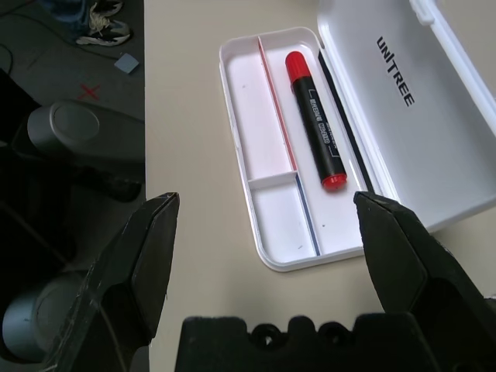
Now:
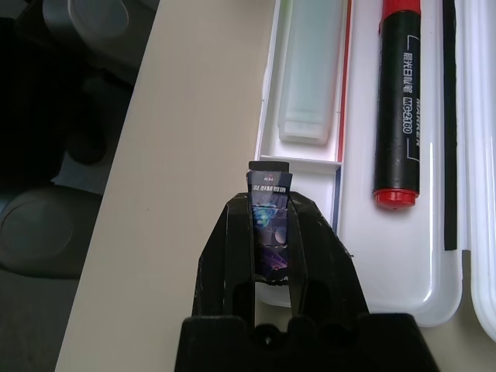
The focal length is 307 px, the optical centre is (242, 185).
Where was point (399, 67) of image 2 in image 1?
[310, 108]
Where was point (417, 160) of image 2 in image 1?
[338, 156]
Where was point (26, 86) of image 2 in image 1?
[32, 194]
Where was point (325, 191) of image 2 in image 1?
[293, 193]
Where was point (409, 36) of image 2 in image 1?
[310, 90]
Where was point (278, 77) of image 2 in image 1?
[240, 132]
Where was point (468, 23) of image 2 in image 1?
[338, 76]
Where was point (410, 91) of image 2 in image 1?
[320, 119]
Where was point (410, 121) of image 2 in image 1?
[326, 136]
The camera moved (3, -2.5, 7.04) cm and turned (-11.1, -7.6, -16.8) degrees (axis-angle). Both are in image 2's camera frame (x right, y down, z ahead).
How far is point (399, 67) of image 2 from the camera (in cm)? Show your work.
In image 1: (310, 108)
Lens distortion: small
Without the rotation = (310, 108) rotated by (11.1, 7.6, 16.8) degrees = (391, 69)
Parallax in x = 391 − 399 = -8 px, too small to triangulate
Depth ≈ 13.9 cm
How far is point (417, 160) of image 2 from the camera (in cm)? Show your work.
In image 1: (338, 156)
Lens distortion: small
Without the rotation = (338, 156) rotated by (11.1, 7.6, 16.8) degrees = (402, 130)
Parallax in y = 130 − 160 = -30 px
Pixels from centre = 130 − 185 = -55 px
Depth = (focal length × move down − pixels from centre × move ahead) / parallax = (307 × (-2.5) − (-55) × 7.04) / (-30) = (-767.5 − (-387.2)) / (-30) = -380.3 / (-30) = 12.7 cm
